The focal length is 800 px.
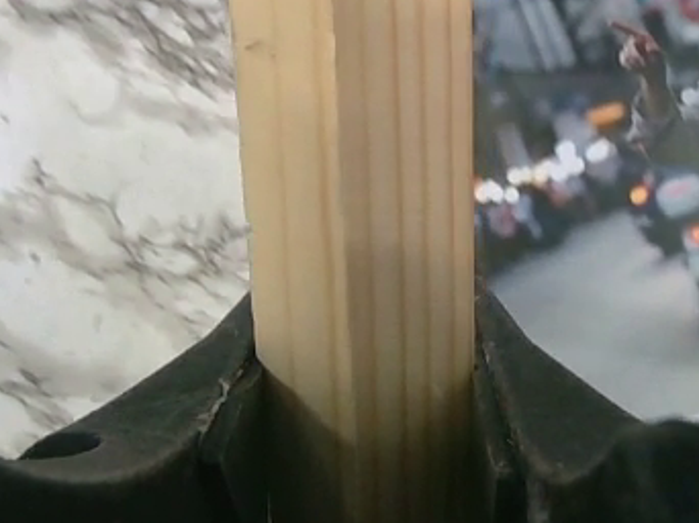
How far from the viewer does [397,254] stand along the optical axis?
0.085 metres

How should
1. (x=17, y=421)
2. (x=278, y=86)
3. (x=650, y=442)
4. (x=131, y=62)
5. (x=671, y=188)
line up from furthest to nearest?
1. (x=17, y=421)
2. (x=131, y=62)
3. (x=671, y=188)
4. (x=278, y=86)
5. (x=650, y=442)

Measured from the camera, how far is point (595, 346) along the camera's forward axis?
401 mm

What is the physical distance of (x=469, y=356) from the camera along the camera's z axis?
4.20 inches

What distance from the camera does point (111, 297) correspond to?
467 millimetres

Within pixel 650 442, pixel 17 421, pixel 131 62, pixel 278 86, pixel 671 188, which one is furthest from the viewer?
pixel 17 421

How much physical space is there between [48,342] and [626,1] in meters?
0.369

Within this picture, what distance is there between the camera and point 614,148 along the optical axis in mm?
390

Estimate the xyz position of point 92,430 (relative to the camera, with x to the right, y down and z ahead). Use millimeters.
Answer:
(-25, 16, 82)

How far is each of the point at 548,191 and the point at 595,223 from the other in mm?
29

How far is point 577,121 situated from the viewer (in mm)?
393

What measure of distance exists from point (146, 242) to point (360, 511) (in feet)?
1.268

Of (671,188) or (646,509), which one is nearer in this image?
(646,509)

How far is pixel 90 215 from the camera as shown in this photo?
466 mm

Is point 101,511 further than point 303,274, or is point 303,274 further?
point 303,274

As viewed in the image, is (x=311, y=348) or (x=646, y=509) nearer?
(x=646, y=509)

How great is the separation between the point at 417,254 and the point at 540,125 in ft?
1.088

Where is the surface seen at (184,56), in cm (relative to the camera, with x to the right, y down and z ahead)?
(-9.1, -11.4, 44.5)

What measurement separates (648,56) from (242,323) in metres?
0.331

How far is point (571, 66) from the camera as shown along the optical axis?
0.391 meters

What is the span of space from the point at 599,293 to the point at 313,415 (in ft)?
1.094

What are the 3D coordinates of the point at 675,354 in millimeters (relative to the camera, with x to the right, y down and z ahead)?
(163, 47, 392)

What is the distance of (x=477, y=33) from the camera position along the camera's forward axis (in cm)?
40.0
